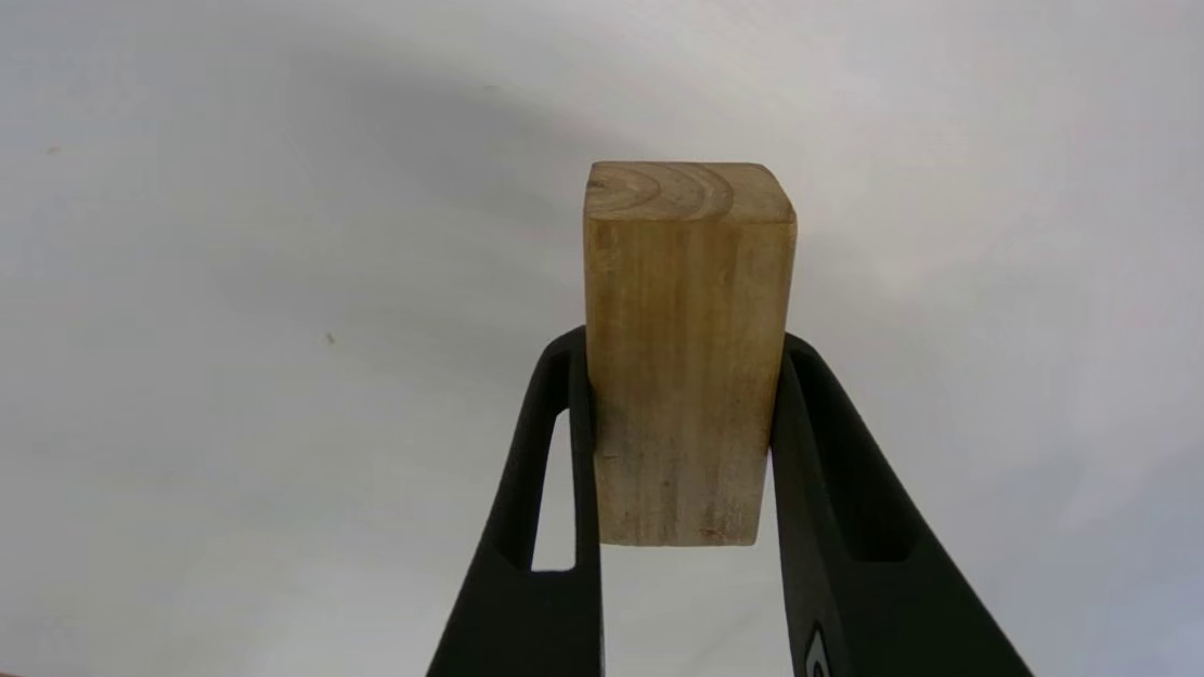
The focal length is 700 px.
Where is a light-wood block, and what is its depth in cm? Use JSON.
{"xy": [688, 306], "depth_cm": 9.8}
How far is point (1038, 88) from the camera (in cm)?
18.8
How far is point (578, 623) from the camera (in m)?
0.071
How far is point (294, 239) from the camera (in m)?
0.187
